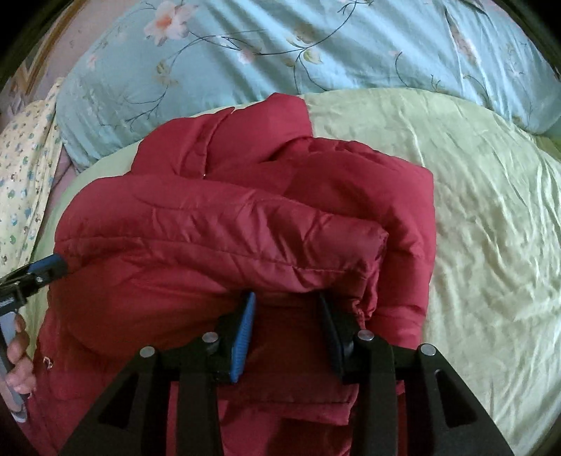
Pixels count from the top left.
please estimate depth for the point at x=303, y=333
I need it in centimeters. From the viewpoint of this photo, the point at x=303, y=333 is 10.0 centimeters away.
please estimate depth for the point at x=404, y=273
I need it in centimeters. From the viewpoint of this photo, the point at x=404, y=273 is 9.8 centimeters away.
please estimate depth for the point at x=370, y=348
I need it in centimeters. From the viewpoint of this photo, the point at x=370, y=348 is 6.7 centimeters away.
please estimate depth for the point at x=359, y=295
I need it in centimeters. From the viewpoint of this photo, the point at x=359, y=295 is 9.7 centimeters away.
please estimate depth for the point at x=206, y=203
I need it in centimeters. From the viewpoint of this photo, the point at x=206, y=203 is 11.5 centimeters away.
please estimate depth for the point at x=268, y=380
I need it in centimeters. From the viewpoint of this photo, the point at x=268, y=380 is 8.6 centimeters away.
